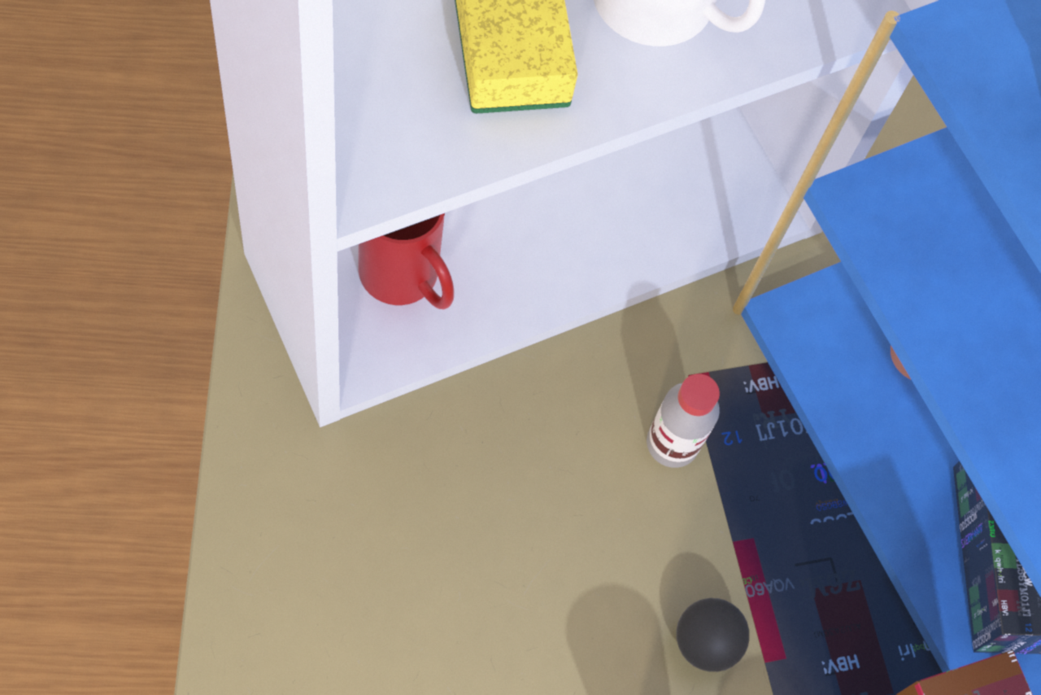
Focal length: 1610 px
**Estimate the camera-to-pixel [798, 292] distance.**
4.6ft

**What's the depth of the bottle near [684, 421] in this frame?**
4.1ft

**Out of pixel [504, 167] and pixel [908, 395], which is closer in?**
pixel [504, 167]

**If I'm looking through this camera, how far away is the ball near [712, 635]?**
4.0ft

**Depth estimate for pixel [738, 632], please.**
4.0ft

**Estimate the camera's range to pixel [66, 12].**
8.4ft

